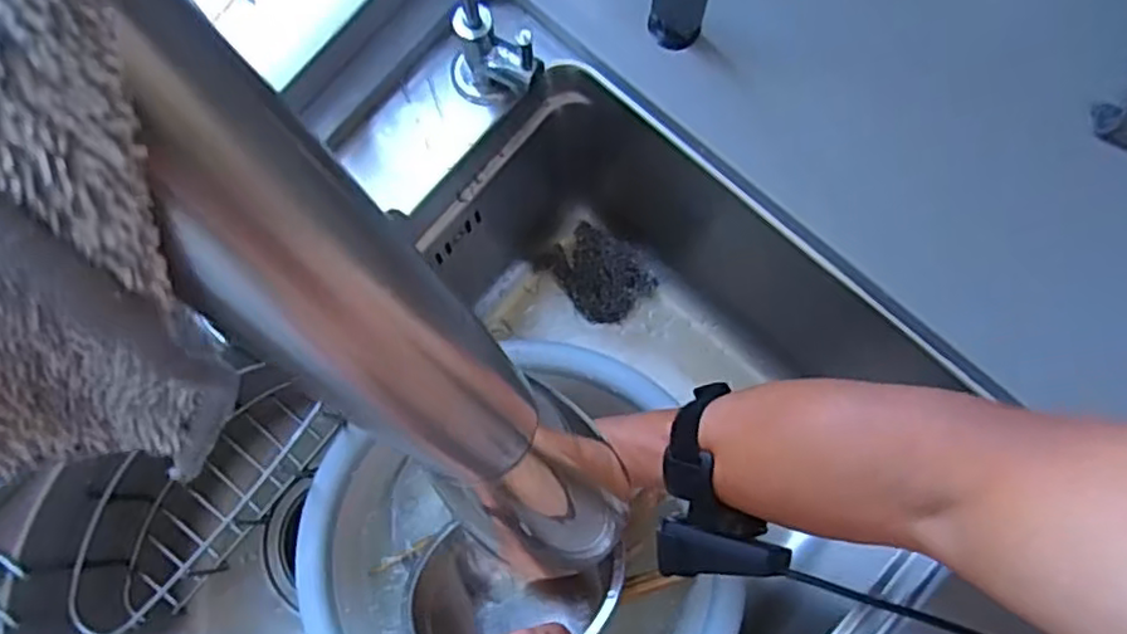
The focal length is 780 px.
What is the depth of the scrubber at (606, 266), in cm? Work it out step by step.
Endpoints: (574, 227), (644, 302)
Real size ≈ 8.9 cm
Apparent size = √((644 − 574)² + (302 − 227)²) = 103 px
Distance = focal length × real size ÷ apparent size = 780 × 8.9 ÷ 103 = 67.4 cm
